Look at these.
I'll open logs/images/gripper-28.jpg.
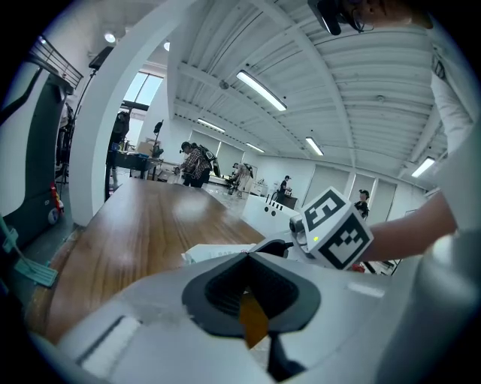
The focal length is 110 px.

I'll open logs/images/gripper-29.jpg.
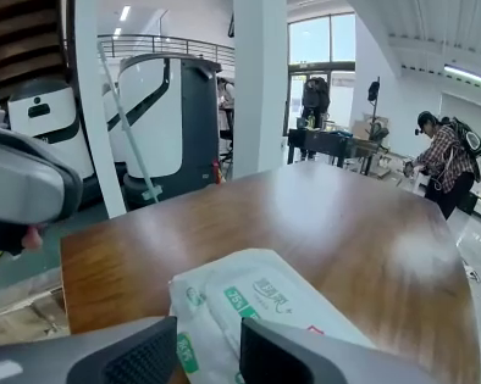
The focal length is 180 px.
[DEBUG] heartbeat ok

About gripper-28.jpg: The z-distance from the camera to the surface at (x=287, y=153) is 4.90 m.
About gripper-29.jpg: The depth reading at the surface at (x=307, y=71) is 5.89 m.
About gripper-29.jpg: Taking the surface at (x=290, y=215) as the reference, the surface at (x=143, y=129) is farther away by 0.71 m.
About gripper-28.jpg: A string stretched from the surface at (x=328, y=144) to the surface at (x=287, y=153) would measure 2.02 m.
